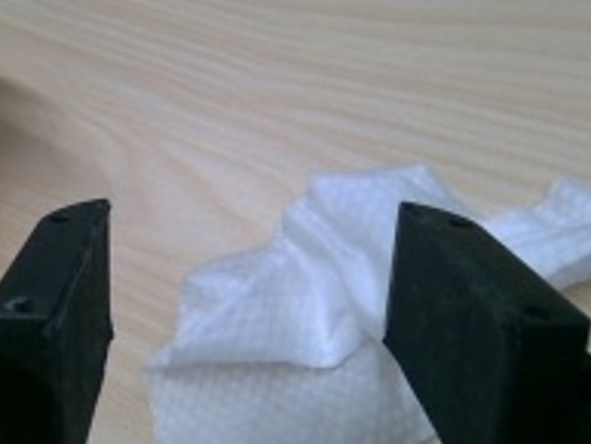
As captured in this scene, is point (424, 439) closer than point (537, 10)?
Yes

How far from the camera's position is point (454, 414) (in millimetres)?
87

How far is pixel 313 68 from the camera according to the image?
241 mm

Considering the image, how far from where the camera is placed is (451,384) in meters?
0.088

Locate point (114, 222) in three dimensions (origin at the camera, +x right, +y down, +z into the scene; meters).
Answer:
(-0.059, 0.000, 0.211)

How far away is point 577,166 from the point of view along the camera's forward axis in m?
0.204

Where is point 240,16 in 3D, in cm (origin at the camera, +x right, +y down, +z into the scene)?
(-2.2, -8.2, 26.4)

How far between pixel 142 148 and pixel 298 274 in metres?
0.085

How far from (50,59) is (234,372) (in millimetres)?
166

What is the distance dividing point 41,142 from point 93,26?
66 mm

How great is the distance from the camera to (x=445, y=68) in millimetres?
232

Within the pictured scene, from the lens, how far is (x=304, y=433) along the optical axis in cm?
16.0

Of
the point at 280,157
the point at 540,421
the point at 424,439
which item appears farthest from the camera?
the point at 280,157

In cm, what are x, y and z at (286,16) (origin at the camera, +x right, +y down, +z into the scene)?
(-0.4, -8.0, 26.0)

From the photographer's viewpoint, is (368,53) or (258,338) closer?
(258,338)

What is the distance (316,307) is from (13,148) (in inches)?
5.38

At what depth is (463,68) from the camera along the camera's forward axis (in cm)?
23.1

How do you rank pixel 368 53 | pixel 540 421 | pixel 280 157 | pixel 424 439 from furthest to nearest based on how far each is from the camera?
pixel 368 53 → pixel 280 157 → pixel 424 439 → pixel 540 421

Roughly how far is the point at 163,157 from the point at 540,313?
167 mm

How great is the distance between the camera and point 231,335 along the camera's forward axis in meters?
0.168

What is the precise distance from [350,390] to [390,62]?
0.121 metres

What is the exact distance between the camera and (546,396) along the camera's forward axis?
0.076 m
